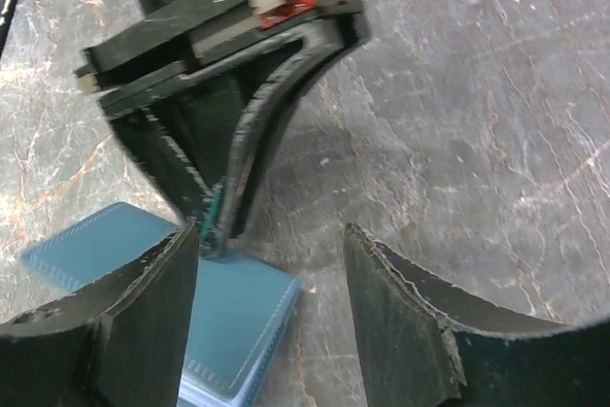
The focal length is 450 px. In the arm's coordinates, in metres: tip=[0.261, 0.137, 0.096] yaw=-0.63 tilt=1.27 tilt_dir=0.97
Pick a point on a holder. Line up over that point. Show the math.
Holder: at (247, 319)
Going straight down, the gripper lands at: (283, 271)
Offset right in the picture: about -0.015 m
Offset up in the picture: about -0.023 m
Picture right, in the arm's axes = (cos(yaw), sin(yaw)) = (cos(-0.63), sin(-0.63)) = (0.808, -0.589)
Picture up, in the arm's axes = (-sin(yaw), cos(yaw)) = (0.589, 0.808)
Move = offset right * picture right + offset up * picture up = -0.015 * (0.808, -0.589) + (-0.023) * (0.589, 0.808) = (-0.026, -0.010) m
Target = tip + move = (0.261, 0.137) + (-0.026, -0.010) = (0.235, 0.127) m
Distance to move = sqrt((-0.026)^2 + (-0.010)^2) = 0.028 m
Lined up to begin with (within 0.02 m)? 0.028 >= 0.02, so no
